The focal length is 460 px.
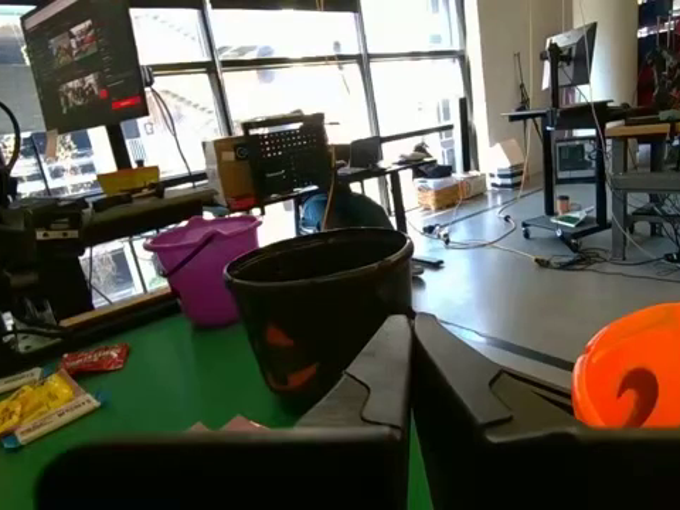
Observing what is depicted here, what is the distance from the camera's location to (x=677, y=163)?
8.863ft

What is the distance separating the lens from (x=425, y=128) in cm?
495.0

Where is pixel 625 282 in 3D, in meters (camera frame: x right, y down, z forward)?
(1.679, 0.163, 2.580)

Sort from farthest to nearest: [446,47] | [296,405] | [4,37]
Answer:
[446,47] > [4,37] > [296,405]

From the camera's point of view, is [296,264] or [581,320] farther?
[581,320]

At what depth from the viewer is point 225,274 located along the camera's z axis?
403 mm

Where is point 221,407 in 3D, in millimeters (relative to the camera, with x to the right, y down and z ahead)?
(-115, 150, 459)

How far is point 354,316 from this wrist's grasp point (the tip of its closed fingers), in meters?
0.265

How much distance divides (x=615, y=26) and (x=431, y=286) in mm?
2487

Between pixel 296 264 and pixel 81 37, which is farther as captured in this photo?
pixel 81 37

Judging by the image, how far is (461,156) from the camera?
5157 mm

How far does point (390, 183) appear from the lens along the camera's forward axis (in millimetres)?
3441

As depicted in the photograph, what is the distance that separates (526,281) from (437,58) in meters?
3.134

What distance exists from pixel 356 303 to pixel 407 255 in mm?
67

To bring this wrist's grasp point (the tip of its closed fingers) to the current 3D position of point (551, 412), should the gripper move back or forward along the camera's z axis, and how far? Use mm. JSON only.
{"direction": "back", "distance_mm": 47}

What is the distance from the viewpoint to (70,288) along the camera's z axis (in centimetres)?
97.1

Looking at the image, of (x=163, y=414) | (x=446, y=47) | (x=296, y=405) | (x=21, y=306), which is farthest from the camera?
(x=446, y=47)

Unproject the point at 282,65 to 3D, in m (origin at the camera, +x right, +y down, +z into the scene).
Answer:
(-0.503, -1.686, 4.129)

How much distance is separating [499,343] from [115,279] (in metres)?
2.553

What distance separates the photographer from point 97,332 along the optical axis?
0.706 meters

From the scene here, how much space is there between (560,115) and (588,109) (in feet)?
0.609

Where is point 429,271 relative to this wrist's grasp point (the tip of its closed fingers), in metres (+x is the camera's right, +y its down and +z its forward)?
(0.658, 0.103, 3.284)

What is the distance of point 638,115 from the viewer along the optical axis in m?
2.876

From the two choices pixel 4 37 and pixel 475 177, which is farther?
pixel 475 177

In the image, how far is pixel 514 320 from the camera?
2.390 meters

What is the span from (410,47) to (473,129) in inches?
44.43

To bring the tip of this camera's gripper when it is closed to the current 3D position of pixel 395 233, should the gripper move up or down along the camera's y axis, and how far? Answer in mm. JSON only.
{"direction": "up", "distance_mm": 41}
